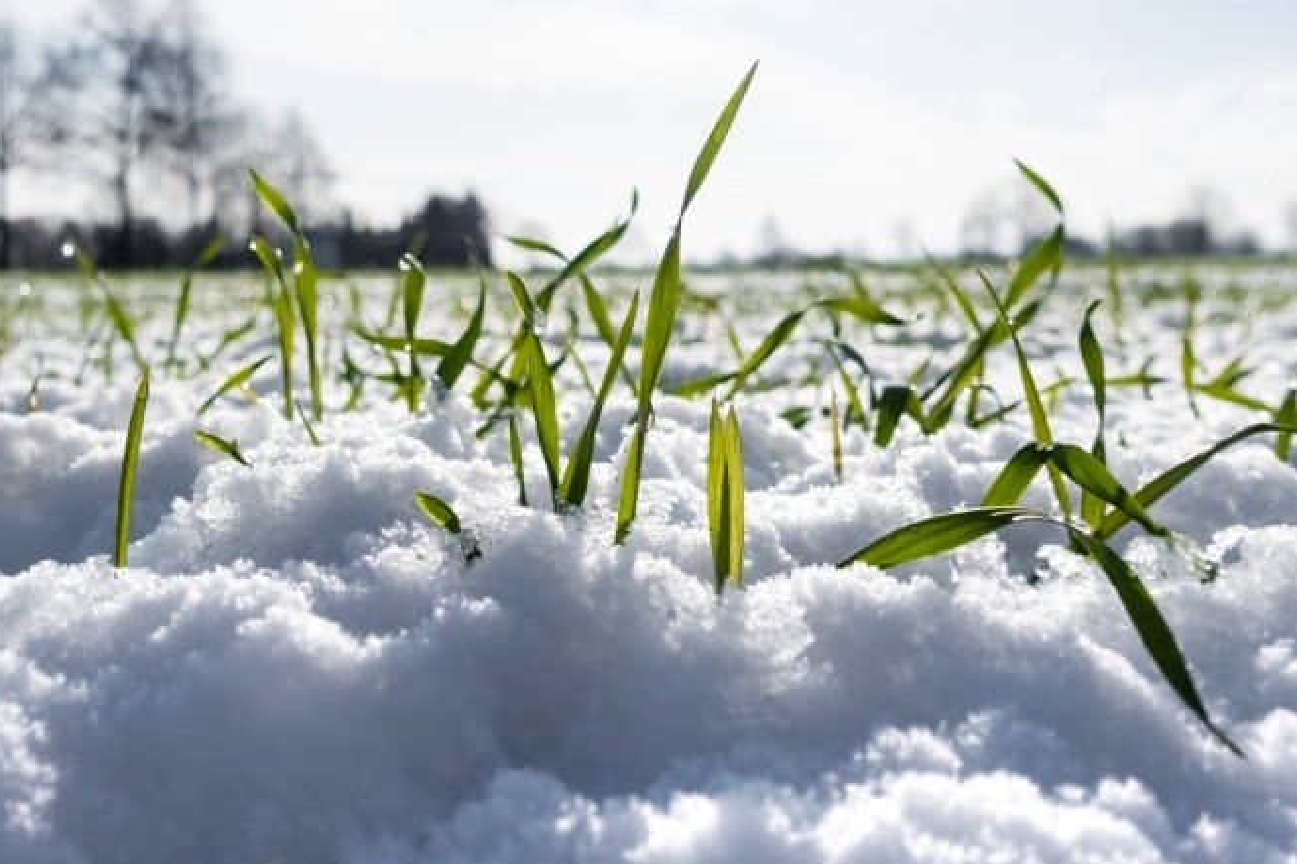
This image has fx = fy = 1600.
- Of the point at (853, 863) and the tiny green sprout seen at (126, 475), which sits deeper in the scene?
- The tiny green sprout seen at (126, 475) lies farther out.
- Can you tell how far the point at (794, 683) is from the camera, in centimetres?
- Somewhere near 23.1 centimetres.
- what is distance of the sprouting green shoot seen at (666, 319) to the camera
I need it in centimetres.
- Roughly 29.1 centimetres from the viewpoint.
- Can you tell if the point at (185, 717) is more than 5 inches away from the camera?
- yes
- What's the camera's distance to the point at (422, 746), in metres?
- Looks like 0.220 metres.
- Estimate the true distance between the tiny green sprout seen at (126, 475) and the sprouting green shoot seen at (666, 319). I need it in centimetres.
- Close to 10.1 centimetres.
